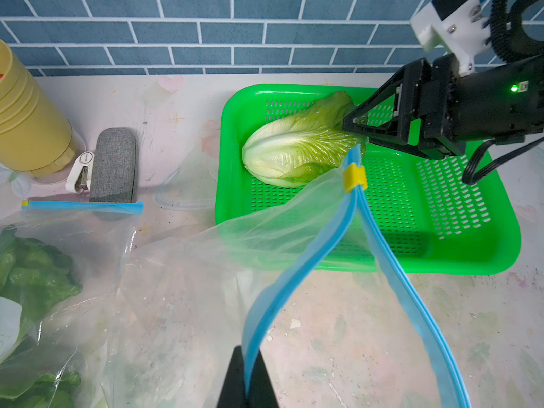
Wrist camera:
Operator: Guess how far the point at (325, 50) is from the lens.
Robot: 19.8 inches
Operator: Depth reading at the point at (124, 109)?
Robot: 16.7 inches
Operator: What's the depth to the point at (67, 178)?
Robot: 13.7 inches
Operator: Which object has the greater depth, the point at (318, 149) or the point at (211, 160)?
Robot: The point at (211, 160)
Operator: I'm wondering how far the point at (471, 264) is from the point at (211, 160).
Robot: 15.3 inches
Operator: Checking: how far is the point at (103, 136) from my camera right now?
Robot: 14.1 inches
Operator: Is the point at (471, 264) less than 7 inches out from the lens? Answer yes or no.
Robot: No
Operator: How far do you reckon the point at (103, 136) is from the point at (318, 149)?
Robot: 13.6 inches
